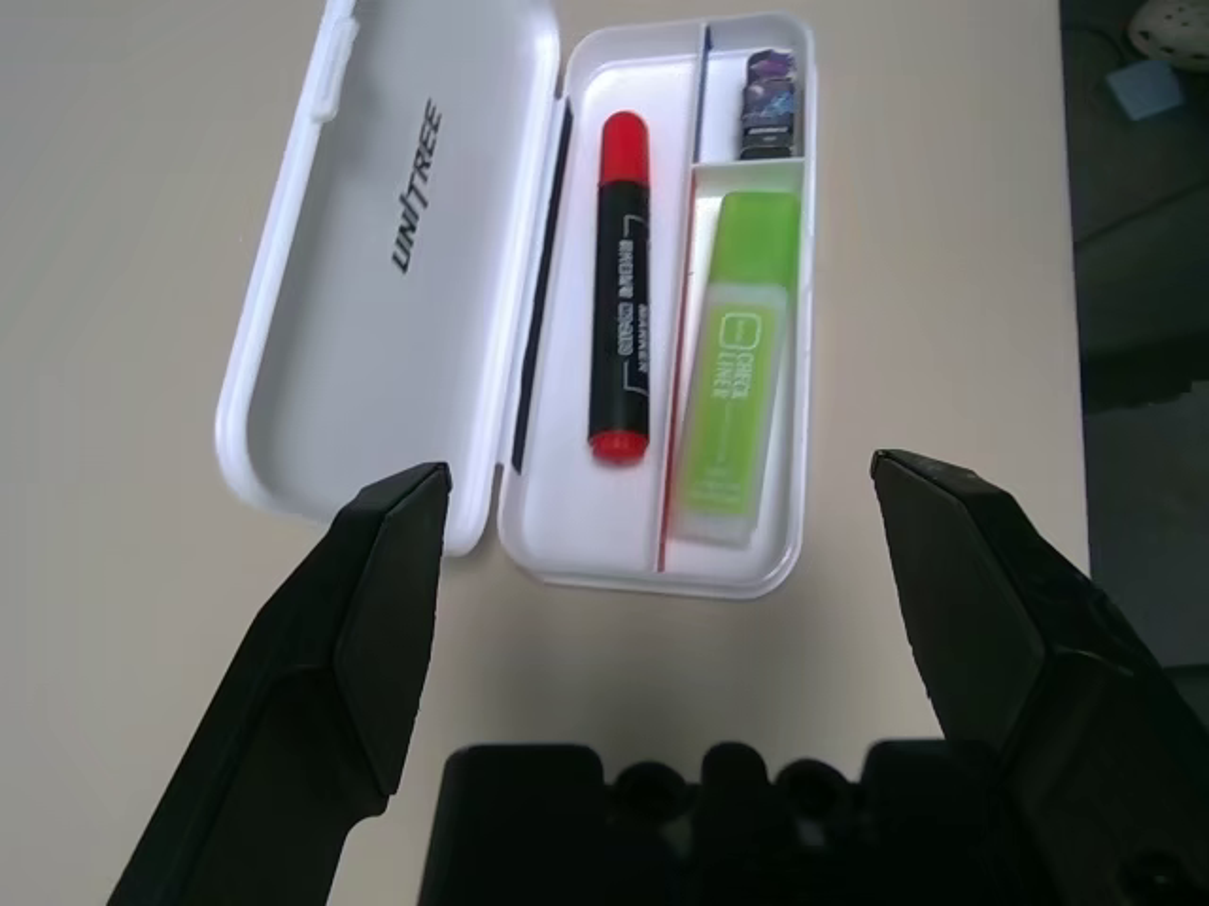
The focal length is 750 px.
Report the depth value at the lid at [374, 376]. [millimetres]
approximately 189 millimetres

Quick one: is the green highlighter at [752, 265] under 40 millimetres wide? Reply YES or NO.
YES

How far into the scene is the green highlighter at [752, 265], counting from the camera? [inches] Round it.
approximately 9 inches

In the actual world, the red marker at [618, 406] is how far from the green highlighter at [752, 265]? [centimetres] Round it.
approximately 6 centimetres

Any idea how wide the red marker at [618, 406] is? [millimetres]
approximately 16 millimetres

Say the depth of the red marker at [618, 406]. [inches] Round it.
approximately 9 inches

